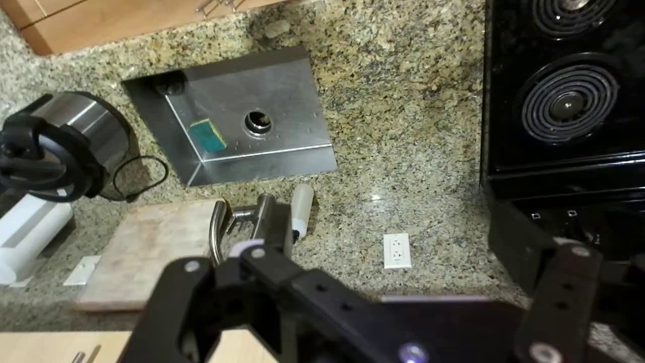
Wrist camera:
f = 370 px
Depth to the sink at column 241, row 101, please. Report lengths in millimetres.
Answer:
Depth: 1111 mm.
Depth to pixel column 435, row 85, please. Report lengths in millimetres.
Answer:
Depth: 889 mm.
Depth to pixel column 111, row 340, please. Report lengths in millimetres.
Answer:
Depth: 627 mm.
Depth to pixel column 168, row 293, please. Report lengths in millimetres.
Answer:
Depth: 95 mm.
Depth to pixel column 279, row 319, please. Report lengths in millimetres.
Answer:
Depth: 101 mm.
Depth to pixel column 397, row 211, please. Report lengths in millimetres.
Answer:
Depth: 1120 mm.
